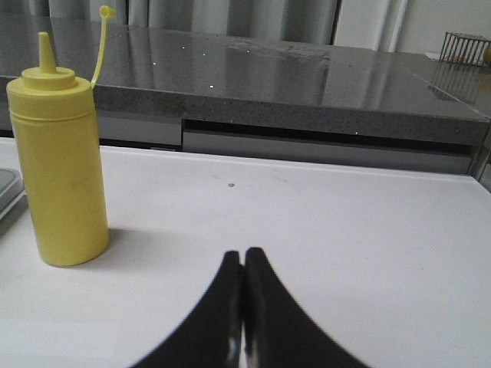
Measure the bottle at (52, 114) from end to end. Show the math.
True size ~ 19.8 cm
Endpoints: (45, 32), (67, 265)
Apparent size = sqrt((67 - 45)**2 + (265 - 32)**2) = 234 px
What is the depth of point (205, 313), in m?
0.079
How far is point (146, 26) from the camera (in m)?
1.082
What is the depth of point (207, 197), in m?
0.480
